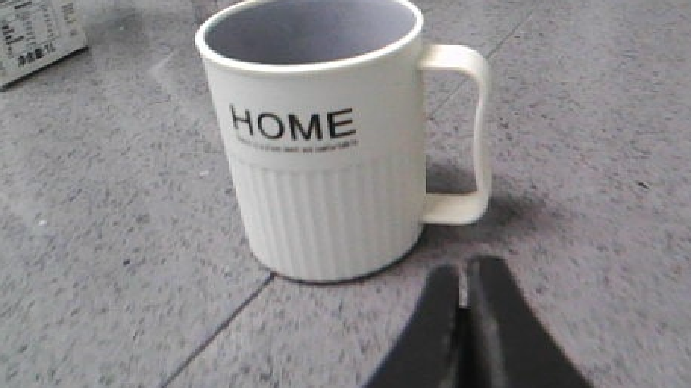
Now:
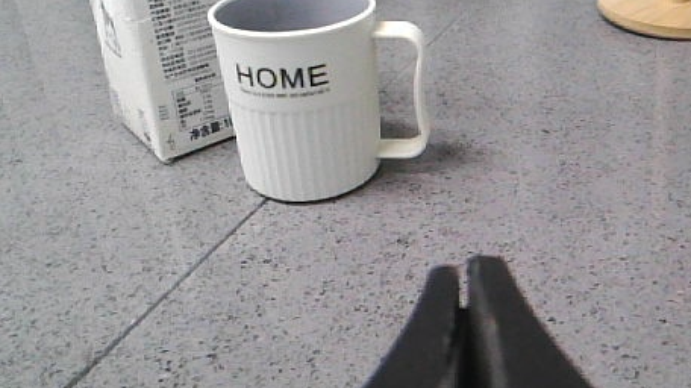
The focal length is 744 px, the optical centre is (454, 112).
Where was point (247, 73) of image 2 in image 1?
[245, 118]
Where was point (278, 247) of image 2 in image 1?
[281, 355]
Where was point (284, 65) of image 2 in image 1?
[294, 111]
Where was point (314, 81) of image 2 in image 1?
[336, 131]
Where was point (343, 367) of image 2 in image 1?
out of view
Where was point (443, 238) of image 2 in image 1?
hidden
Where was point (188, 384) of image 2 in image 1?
out of view
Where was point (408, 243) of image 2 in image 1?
hidden
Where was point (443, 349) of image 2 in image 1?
on the gripper
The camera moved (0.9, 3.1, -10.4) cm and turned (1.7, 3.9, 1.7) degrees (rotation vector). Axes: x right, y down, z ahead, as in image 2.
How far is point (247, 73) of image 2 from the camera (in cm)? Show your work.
Same point in image 1: (245, 118)
Lens distortion: small
With the camera's turn undone = (245, 118) rotated by (-1.7, -3.9, -1.7) degrees = (190, 148)
Disparity in y = 148 − 73 = 75 px
Pixels from centre = 148 − 112 = 36 px
Depth = (focal length × move down − pixels from centre × move ahead) ÷ disparity = (744 × 3.1 − 36 × (-10.4)) ÷ 75 = (2306.4 − (-374.4)) ÷ 75 = 2680.8 ÷ 75 = 35.7 cm
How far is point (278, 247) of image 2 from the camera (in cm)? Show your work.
Same point in image 1: (281, 355)
Lens distortion: small
With the camera's turn undone = (281, 355) rotated by (-1.7, -3.9, -1.7) degrees = (232, 390)
Disparity in y = 390 − 247 = 143 px
Pixels from centre = 390 − 112 = 278 px
Depth = (focal length × move down − pixels from centre × move ahead) ÷ disparity = (744 × 3.1 − 278 × (-10.4)) ÷ 143 = (2306.4 − (-2891.2)) ÷ 143 = 5197.6 ÷ 143 = 36.3 cm
